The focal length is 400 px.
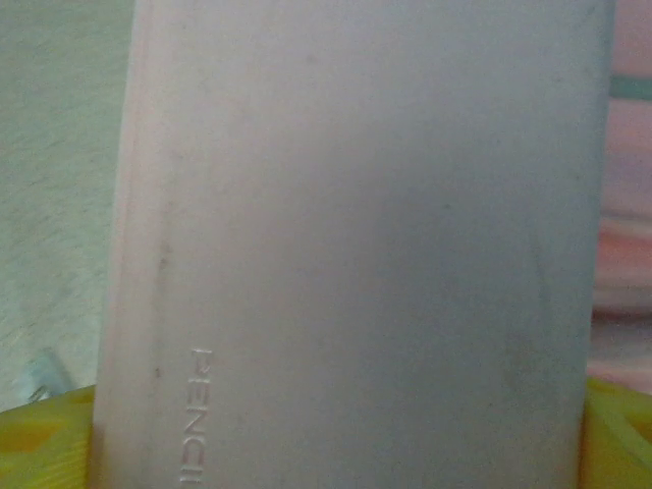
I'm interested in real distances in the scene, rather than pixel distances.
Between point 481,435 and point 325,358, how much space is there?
0.03 m

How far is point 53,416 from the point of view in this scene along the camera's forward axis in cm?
7.0

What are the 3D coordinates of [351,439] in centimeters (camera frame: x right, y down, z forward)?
(0.4, 3.3, 6.9)

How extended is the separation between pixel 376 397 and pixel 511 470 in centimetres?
2.5

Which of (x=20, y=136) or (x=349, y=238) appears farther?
(x=20, y=136)

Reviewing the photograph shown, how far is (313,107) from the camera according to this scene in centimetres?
6.8

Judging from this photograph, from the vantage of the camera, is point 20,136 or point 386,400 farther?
point 20,136

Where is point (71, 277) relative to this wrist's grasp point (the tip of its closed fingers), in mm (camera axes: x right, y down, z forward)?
(-243, -7, 280)

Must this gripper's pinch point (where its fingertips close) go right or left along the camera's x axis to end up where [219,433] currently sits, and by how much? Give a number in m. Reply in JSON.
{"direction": "left", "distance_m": 0.020}

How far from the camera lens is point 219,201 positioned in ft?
0.22

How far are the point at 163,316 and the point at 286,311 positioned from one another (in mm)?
21

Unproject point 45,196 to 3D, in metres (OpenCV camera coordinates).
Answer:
(-0.285, -0.053, 0.398)

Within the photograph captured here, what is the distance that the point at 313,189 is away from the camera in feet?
0.22

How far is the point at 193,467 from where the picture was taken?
6.6 cm

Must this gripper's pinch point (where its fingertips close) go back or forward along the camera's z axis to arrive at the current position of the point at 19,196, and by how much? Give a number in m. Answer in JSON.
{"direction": "forward", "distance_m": 0.319}

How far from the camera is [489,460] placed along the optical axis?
0.222 ft

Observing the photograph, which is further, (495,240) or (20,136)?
(20,136)

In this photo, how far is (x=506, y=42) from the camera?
69mm

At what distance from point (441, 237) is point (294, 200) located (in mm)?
26

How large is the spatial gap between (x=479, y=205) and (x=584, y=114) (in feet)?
0.08

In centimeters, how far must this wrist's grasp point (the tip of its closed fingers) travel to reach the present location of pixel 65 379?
36.8

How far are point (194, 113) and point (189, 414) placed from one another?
5.1 cm

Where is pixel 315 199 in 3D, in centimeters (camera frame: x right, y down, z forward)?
(-0.2, -0.8, 6.8)

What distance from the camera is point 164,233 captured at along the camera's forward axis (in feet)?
0.22

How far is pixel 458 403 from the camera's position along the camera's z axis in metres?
0.07
